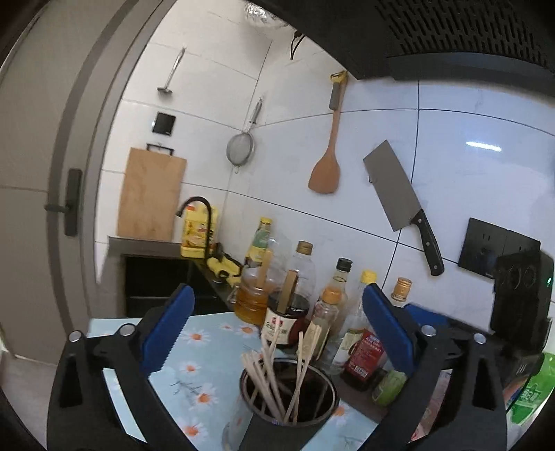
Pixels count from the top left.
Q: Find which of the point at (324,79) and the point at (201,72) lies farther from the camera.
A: point at (201,72)
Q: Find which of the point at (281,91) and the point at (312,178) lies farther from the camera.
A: point at (281,91)
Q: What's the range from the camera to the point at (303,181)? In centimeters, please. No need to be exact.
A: 60
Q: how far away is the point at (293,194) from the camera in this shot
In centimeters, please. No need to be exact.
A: 63
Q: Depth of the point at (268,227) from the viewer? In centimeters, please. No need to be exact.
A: 64
